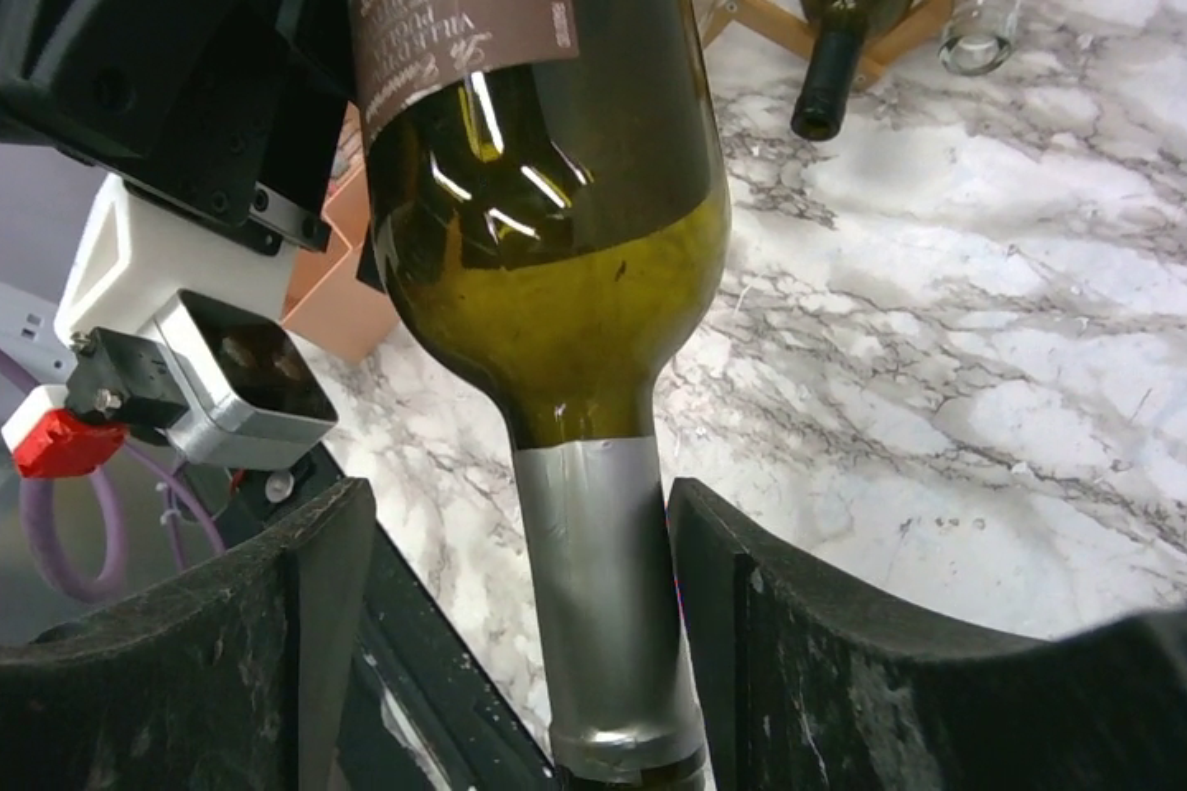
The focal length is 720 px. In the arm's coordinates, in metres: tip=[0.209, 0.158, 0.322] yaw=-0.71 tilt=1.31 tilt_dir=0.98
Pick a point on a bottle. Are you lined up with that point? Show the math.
Bottle: pixel (548, 168)
Where the gripper would land, going straight down: (774, 630)
Gap right in the picture ~ 0.027 m, ignoring height (the point only appears left of the landing spot because of the viewpoint)
Gap up in the picture ~ 0.040 m
Picture right, in the arm's axes = (cos(yaw), sin(yaw)) = (cos(-0.71), sin(-0.71)) = (0.758, -0.652)
Picture up, in the arm's axes = (-sin(yaw), cos(yaw)) = (0.652, 0.758)
Move = gap right * picture right + gap up * picture up = 0.027 * (0.758, -0.652) + 0.040 * (0.652, 0.758) = (0.047, 0.013) m
Goal = tip + move = (0.209, 0.158) + (0.047, 0.013) = (0.256, 0.171) m
Distance to move = sqrt(0.047**2 + 0.013**2) = 0.049 m
Lined up (within 0.02 m)? 0.049 >= 0.02, so no
